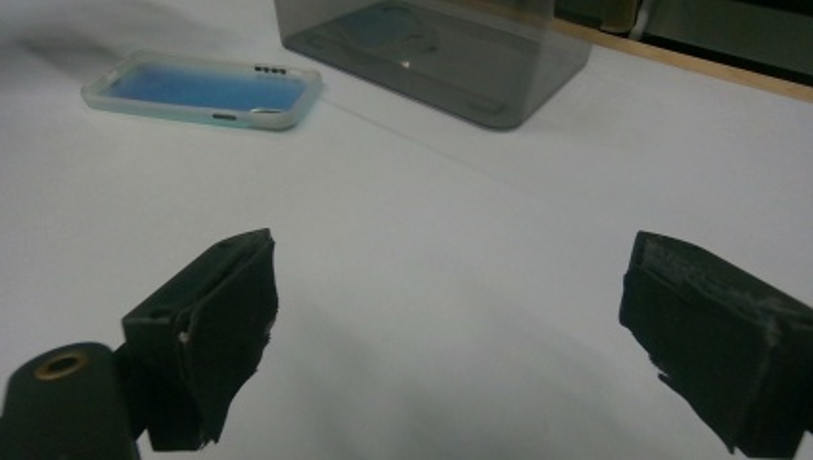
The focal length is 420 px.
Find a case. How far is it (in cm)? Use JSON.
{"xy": [208, 91], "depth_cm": 29.6}
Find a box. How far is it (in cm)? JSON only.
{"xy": [470, 54], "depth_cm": 25.0}
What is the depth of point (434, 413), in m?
0.146
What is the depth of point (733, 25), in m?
1.337
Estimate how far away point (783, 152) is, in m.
0.274
